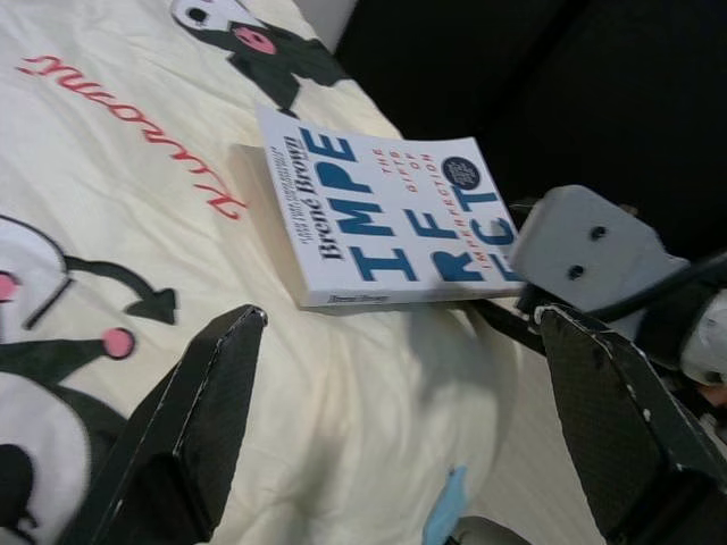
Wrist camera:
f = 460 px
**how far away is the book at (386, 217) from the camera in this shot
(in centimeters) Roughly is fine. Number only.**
29

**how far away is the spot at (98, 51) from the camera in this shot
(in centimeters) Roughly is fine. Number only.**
29

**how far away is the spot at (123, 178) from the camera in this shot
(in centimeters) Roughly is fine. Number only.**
22

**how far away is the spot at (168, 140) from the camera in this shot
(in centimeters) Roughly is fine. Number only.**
27

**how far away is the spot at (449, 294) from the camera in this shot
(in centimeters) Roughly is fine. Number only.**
29

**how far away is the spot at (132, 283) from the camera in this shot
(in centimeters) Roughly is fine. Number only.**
18

